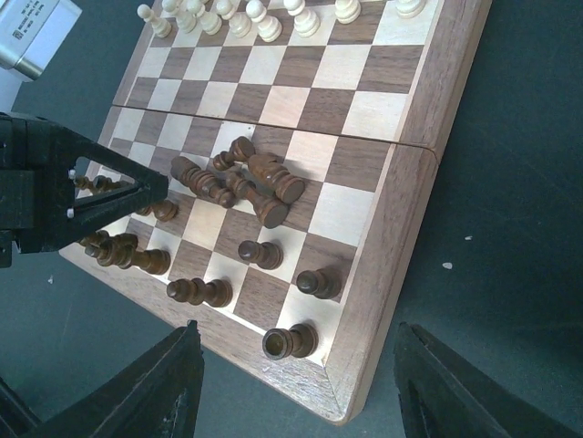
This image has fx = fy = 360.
lateral correction for the board at pixel (337, 100): Right by 24mm
the board at pixel (337, 100) along-axis offset from the jaw tips: 149mm
gripper advance needed to reach the dark pawn at pixel (322, 283): 68mm
the dark pawn at pixel (322, 283) L/R of the jaws: Right
